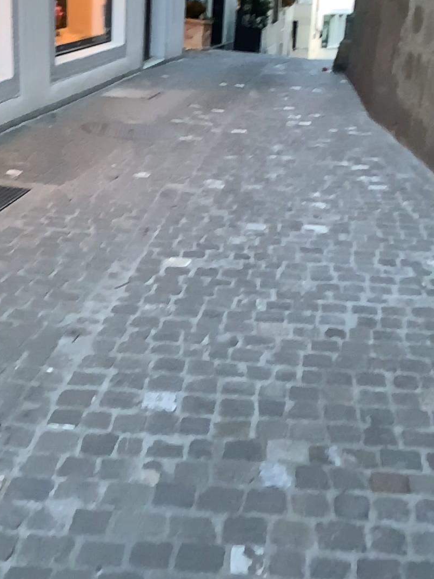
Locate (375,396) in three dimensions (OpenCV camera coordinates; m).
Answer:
(0.46, 0.31, 2.50)

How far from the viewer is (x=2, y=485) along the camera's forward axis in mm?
2063

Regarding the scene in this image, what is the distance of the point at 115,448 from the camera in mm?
2227

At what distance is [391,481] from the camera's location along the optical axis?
6.91 ft

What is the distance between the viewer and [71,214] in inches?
160

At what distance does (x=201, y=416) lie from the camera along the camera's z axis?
7.82ft

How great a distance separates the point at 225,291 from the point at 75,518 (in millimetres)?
1396

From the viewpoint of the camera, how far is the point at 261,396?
249 cm

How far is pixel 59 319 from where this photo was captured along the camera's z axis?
116 inches

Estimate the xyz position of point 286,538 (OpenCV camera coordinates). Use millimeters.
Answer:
(150, 538, 1897)

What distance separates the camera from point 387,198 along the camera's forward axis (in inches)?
177

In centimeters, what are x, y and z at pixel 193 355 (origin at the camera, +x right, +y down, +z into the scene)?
(-8, 21, 273)

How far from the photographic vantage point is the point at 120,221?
396cm
